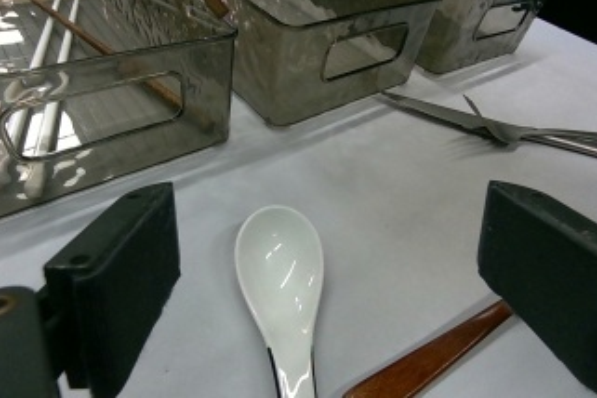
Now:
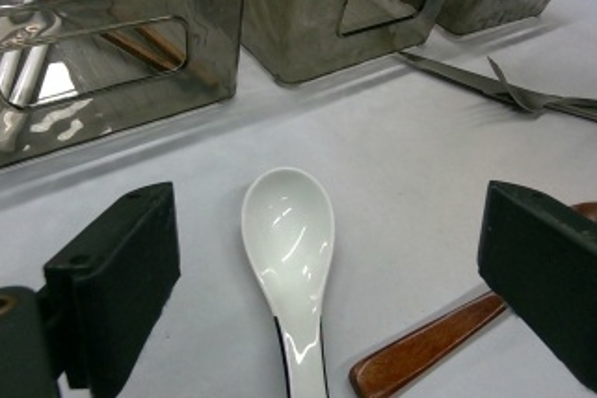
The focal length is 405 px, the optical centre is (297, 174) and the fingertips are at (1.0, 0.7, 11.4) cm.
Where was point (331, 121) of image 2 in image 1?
[320, 160]
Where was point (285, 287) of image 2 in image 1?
[277, 319]
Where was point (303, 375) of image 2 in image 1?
out of view
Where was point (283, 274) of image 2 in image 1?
[275, 306]
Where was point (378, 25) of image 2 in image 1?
[360, 69]
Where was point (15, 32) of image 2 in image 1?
[28, 93]
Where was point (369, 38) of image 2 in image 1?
[352, 81]
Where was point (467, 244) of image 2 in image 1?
[452, 271]
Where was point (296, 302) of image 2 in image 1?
[288, 333]
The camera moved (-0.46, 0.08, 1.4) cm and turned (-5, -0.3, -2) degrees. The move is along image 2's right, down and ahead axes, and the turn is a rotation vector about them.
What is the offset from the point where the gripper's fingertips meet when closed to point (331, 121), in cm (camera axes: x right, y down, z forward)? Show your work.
In image 1: (320, 160)
Lens distortion: small
Without the rotation = (320, 160) rotated by (5, 0.3, 2) degrees = (323, 125)
Shift in x = 323 − 331 = -8 px, too small to triangulate
Depth ≈ 25.2 cm
Right of the camera = (x − centre x) × depth ÷ focal length = (331 − 297) × 25.2 ÷ 405 = 2.1 cm
Down from the camera = (y − centre y) × depth ÷ focal length = (121 − 174) × 25.2 ÷ 405 = -3.3 cm
From the fingertips = (right, down, depth) − fingertips = (2.1, -3.3, 25.2) − (1.0, 0.7, 11.4) = (1.1, -4.0, 13.8) cm
Between the fingers? no
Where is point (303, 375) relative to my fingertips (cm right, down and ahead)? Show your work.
In image 1: out of view, so can't triangulate
Depth ≈ 14.4 cm
Right of the camera = (x − centre x) × depth ÷ focal length = (303 − 297) × 14.4 ÷ 405 = 0.2 cm
Down from the camera = (y − centre y) × depth ÷ focal length = (375 − 174) × 14.4 ÷ 405 = 7.1 cm
From the fingertips = (right, down, depth) − fingertips = (0.2, 7.1, 14.4) − (1.0, 0.7, 11.4) = (-0.8, 6.4, 3.0) cm
Between the fingers? no
